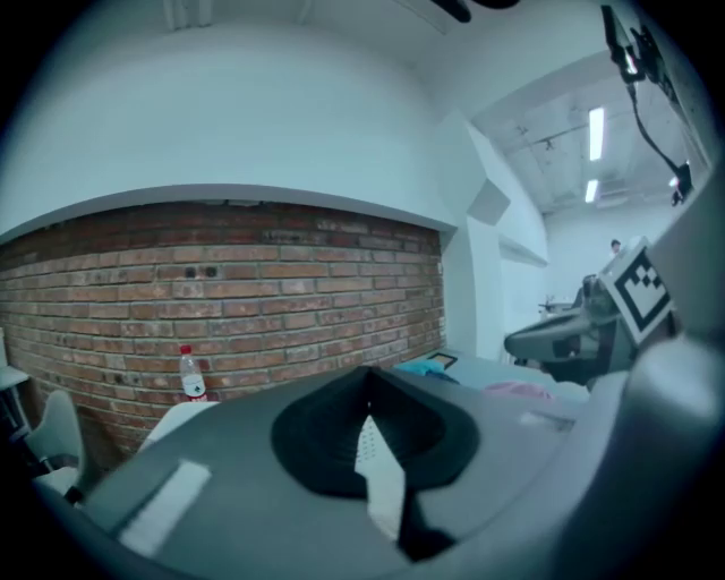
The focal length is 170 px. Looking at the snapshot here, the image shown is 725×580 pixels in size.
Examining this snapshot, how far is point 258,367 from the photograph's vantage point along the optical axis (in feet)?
1.585

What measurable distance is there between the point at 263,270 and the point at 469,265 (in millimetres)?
918

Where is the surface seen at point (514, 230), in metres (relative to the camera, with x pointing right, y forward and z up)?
(1.532, 1.365, 0.556)

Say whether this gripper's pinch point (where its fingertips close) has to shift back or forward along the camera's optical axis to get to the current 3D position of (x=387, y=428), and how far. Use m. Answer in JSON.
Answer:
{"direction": "back", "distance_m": 0.029}

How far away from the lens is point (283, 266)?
0.545 metres

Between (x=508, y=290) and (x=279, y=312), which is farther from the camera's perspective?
(x=508, y=290)

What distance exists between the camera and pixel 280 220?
542 millimetres

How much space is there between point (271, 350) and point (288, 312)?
5.61 inches

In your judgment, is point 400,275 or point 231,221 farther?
point 400,275

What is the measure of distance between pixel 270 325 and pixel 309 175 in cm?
49.5

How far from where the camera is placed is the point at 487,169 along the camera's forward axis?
26.19 inches

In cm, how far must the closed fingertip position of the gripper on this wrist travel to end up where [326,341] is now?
53.5

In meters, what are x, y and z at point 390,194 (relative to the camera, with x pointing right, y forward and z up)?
(0.100, 0.604, 0.347)

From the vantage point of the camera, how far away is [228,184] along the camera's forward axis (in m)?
0.350

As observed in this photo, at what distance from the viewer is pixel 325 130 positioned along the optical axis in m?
0.486

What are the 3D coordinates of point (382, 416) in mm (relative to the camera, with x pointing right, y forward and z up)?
(11, 87, -79)

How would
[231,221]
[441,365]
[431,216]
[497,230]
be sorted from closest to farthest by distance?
[231,221]
[441,365]
[431,216]
[497,230]

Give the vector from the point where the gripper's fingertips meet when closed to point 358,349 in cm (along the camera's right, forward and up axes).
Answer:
(-3.0, 55.1, -20.5)

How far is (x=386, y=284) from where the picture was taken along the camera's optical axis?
2.436 ft

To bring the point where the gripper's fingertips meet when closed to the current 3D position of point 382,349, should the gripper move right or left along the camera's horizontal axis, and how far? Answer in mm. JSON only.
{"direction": "right", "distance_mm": 72}

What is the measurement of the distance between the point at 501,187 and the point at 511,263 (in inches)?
51.07

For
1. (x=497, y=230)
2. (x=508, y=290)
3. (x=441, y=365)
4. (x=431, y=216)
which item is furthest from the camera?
(x=508, y=290)

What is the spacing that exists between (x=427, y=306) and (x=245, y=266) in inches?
32.48

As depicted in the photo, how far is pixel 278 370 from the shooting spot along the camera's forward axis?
1.679 ft

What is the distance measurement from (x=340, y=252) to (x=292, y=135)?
44.7cm

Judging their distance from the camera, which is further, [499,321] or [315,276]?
[499,321]

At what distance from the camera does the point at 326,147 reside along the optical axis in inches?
19.16
